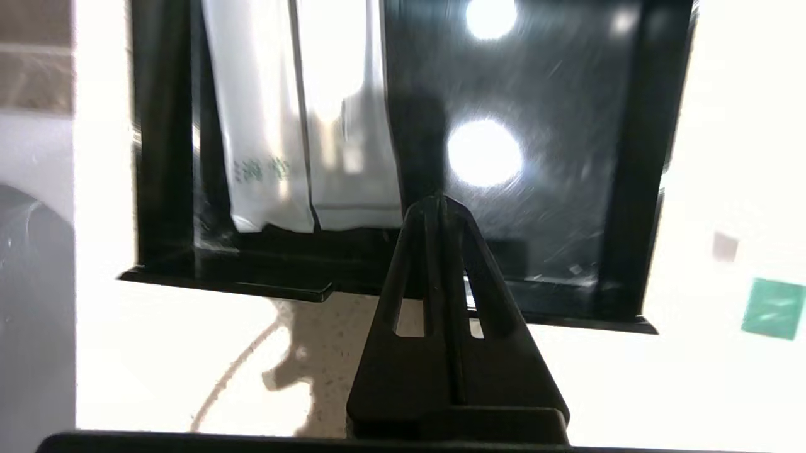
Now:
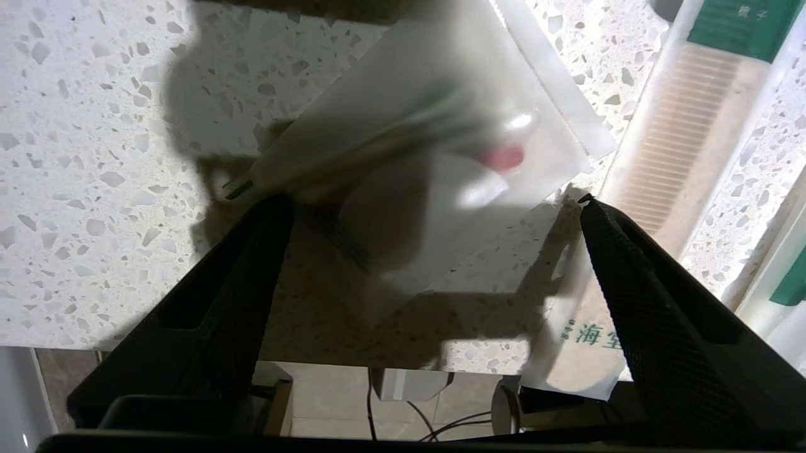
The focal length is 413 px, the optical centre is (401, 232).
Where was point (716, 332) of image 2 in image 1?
on the gripper
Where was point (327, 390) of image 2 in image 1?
out of view
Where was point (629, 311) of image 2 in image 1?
on the gripper
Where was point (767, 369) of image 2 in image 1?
on the gripper
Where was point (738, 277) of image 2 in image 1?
out of view
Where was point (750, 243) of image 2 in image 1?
out of view
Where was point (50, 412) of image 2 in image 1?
out of view
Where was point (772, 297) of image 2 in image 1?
out of view
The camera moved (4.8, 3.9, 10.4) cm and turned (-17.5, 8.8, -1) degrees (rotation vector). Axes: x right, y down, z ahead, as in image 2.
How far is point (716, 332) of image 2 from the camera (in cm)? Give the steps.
Match in image 1: it moves with the camera, so can't triangulate
Depth by eye ~ 7.4 cm
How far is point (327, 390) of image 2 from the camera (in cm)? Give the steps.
Match in image 1: out of view, so can't triangulate
Depth by eye ~ 110.2 cm
